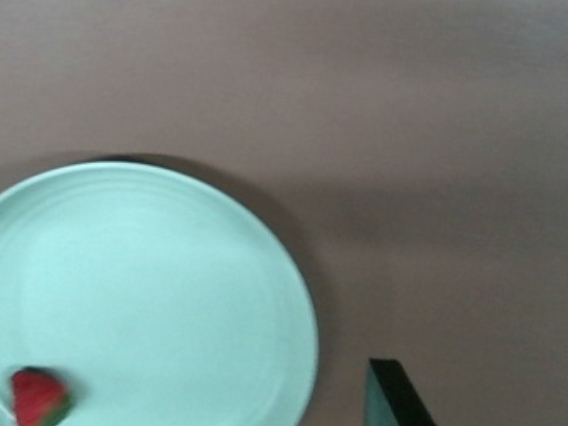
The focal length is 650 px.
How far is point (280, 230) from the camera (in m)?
0.338
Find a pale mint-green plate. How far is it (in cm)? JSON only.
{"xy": [128, 277], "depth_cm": 34.4}
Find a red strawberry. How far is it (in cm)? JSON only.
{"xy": [41, 394], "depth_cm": 34.6}
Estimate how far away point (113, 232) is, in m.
0.338
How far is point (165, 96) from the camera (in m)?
0.325
